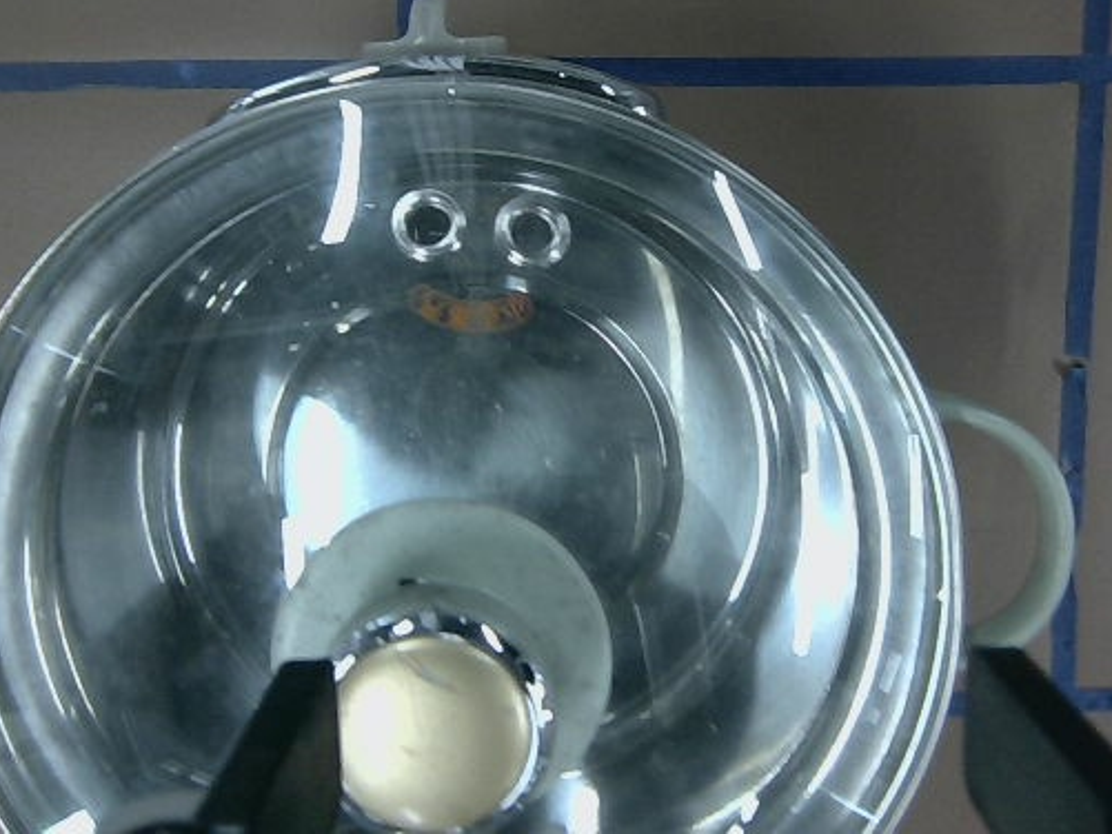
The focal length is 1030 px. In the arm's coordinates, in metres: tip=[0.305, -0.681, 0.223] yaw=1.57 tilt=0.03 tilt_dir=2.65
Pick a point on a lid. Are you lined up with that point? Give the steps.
Lid: pixel (442, 356)
Spot straight below the gripper: (600, 445)
Error right in the picture ~ -0.050 m
Error up in the picture ~ 0.031 m
Picture right, in the arm's axes = (cos(yaw), sin(yaw)) = (cos(1.57), sin(1.57)) = (0.001, 1.000)
Picture up, in the arm's axes = (-sin(yaw), cos(yaw)) = (-1.000, 0.001)
Move = error right * picture right + error up * picture up = -0.050 * (0.001, 1.000) + 0.031 * (-1.000, 0.001) = (-0.031, -0.050) m
New position = tip + move = (0.305, -0.681) + (-0.031, -0.050) = (0.274, -0.731) m
Length of the move = sqrt((-0.031)**2 + (-0.050)**2) = 0.059 m
Lined up (within 0.02 m)? 0.059 >= 0.02, so no
